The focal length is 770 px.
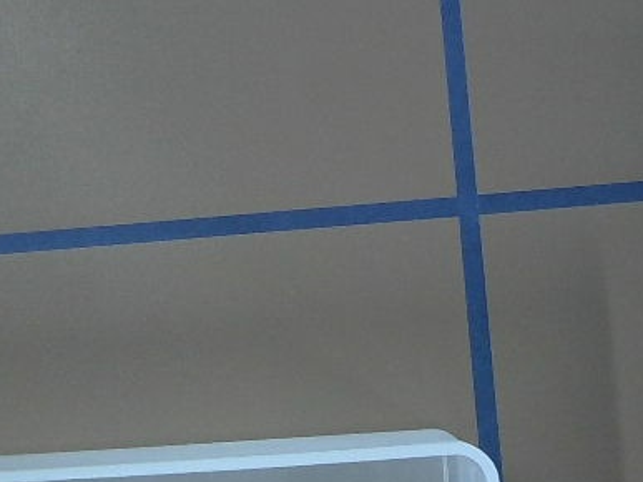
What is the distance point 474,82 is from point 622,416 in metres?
0.177

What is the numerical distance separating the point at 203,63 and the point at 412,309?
0.533 ft

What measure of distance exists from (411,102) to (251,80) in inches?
3.19

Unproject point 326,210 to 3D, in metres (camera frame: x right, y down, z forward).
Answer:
(0.003, -0.015, 0.382)

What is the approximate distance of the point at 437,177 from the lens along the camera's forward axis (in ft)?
1.237

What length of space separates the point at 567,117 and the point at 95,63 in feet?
0.784

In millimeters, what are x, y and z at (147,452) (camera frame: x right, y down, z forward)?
(-82, 100, 374)

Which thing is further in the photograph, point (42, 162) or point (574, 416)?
point (42, 162)

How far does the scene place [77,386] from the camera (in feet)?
1.277

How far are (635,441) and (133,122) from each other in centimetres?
29.0

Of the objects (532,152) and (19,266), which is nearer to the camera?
(532,152)

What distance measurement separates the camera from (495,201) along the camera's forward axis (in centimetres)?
37.3

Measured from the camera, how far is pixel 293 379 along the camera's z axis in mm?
376

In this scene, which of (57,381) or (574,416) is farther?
(57,381)

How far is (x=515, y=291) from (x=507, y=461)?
8.0 centimetres

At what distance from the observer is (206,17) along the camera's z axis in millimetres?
399

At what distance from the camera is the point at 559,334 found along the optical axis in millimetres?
363

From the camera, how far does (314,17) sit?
392 mm

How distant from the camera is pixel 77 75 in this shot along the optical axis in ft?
1.328

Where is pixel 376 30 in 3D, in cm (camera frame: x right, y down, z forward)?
(2.8, -10.6, 38.8)

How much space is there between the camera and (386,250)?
0.377m
